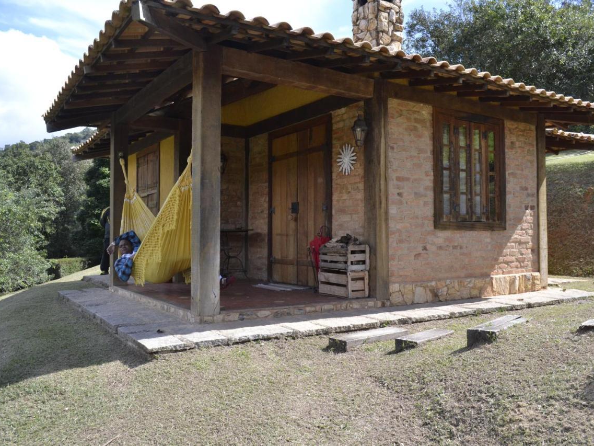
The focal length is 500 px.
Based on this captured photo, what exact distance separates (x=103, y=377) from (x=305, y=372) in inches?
56.6

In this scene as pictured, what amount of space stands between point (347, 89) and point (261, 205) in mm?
2932

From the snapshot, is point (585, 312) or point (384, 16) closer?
point (585, 312)

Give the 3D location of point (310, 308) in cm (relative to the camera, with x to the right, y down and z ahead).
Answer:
(14, 88, 517)

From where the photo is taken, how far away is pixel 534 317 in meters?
5.09

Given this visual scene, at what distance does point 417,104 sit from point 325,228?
1.89 metres

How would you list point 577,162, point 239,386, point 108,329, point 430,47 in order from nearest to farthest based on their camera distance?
point 239,386, point 108,329, point 577,162, point 430,47

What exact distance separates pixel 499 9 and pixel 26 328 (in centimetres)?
1963

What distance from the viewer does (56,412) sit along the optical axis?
316 cm

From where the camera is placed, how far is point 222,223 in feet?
26.4

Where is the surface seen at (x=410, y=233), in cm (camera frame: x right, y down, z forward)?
(134, 12, 590)

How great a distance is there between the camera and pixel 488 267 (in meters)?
6.67

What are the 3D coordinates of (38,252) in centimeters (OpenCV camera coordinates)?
(-701, 81, 1376)

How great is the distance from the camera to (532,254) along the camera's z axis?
7.23 meters

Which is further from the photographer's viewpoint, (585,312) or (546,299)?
(546,299)

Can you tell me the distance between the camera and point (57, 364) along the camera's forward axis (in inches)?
156

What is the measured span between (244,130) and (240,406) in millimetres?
5799

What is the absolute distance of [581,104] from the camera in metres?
6.60

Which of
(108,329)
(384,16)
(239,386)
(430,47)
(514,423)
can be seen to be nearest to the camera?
(514,423)

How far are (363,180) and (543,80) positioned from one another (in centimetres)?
1536

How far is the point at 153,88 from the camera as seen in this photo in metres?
5.76

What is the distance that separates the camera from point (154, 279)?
544 cm

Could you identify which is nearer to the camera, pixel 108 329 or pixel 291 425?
pixel 291 425
